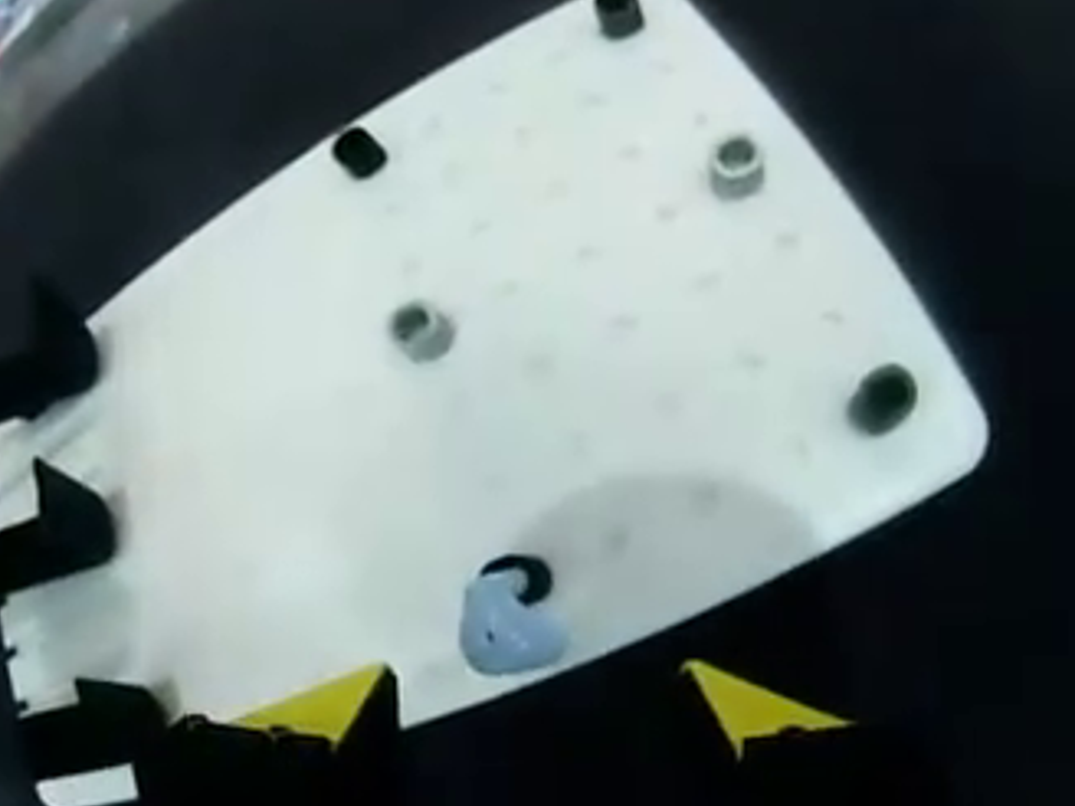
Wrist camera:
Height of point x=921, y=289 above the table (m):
0.000
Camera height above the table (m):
0.139
